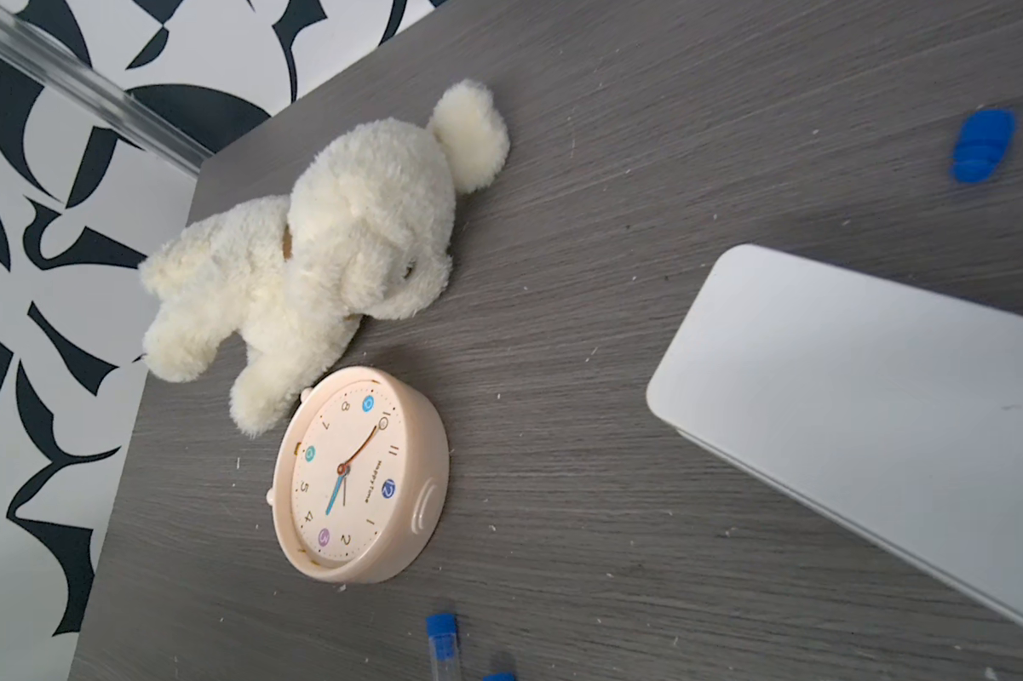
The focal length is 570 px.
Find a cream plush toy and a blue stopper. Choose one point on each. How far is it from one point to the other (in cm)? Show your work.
Cream plush toy: at (336, 245), depth ≈ 30.4 cm
Blue stopper: at (989, 128), depth ≈ 20.7 cm
Difference across the image ≈ 25.5 cm
Depth difference = 30.4 - 20.7 = 9.7 cm
Distance = √(difference across the image² + depth difference²) = √(25.5² + 9.7²) = 27.3 cm
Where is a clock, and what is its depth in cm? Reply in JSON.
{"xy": [359, 483], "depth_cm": 33.8}
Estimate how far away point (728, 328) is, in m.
0.200
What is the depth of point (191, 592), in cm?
48.2
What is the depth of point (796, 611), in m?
0.213
